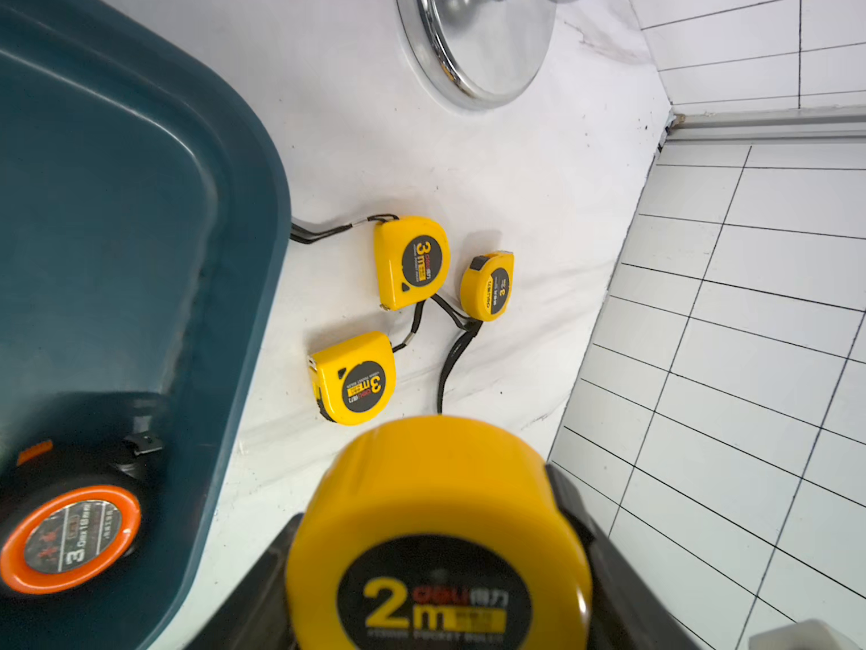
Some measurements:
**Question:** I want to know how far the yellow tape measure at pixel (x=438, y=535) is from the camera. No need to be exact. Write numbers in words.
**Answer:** Six centimetres.

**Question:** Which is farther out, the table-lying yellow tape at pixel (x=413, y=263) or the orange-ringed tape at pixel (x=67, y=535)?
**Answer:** The table-lying yellow tape.

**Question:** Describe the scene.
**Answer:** Several yellow tape measures with black straps lie on a white marbled surface beside a dark teal bin holding a black and orange tape measure. Another yellow tape measure is close to the camera at the bottom. White tiles with dark grout lines cover the wall on the right.

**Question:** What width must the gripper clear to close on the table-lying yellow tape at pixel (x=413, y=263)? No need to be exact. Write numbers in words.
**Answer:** Six centimetres.

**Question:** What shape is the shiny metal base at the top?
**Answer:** It is round, like a disc.

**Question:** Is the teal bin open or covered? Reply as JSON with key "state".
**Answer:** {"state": "open"}

